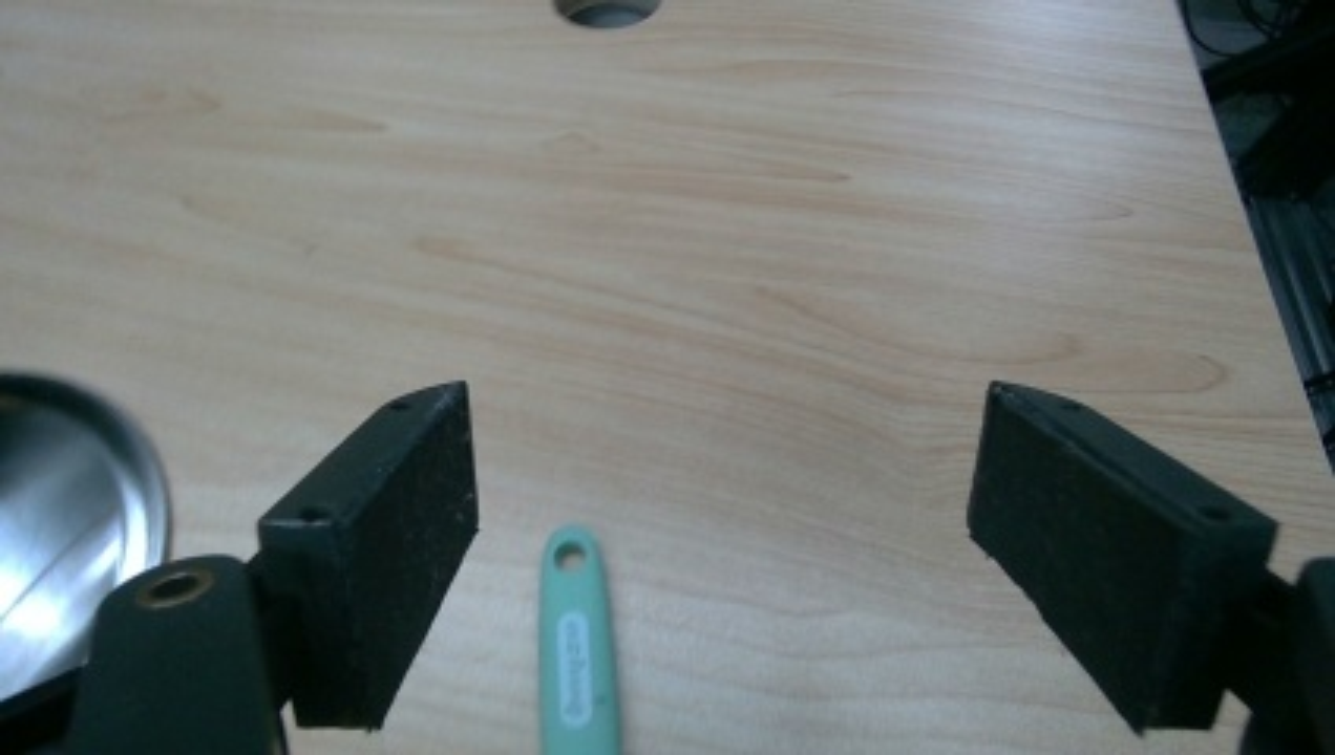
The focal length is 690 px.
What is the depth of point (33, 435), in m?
0.19
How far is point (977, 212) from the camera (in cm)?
23.6
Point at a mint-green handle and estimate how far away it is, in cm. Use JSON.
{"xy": [577, 662], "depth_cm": 15.3}
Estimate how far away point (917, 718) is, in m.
0.15
